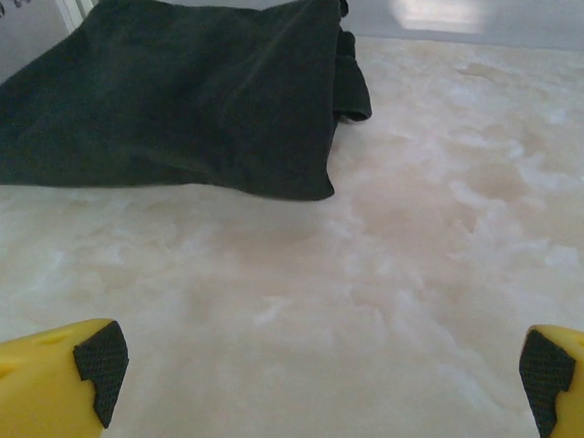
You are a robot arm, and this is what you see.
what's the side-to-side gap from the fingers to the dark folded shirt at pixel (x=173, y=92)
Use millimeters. 90 mm to the left to line up with the dark folded shirt at pixel (x=173, y=92).
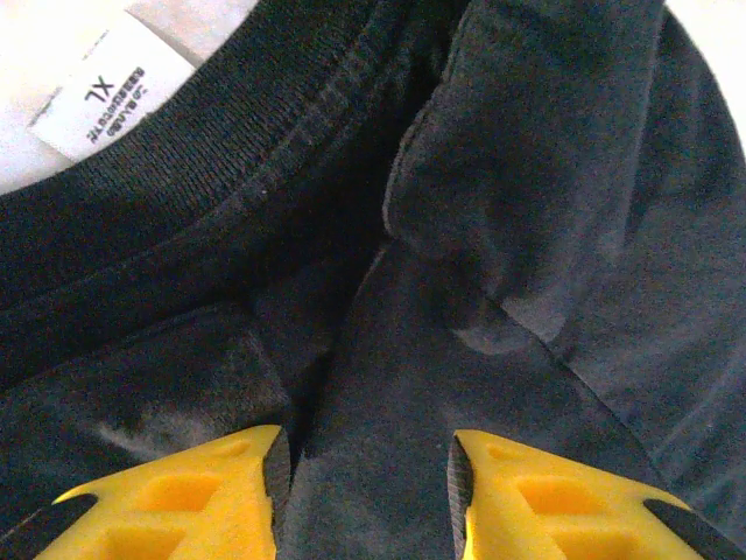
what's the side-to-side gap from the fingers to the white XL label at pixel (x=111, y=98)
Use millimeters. 53 mm to the left to line up with the white XL label at pixel (x=111, y=98).
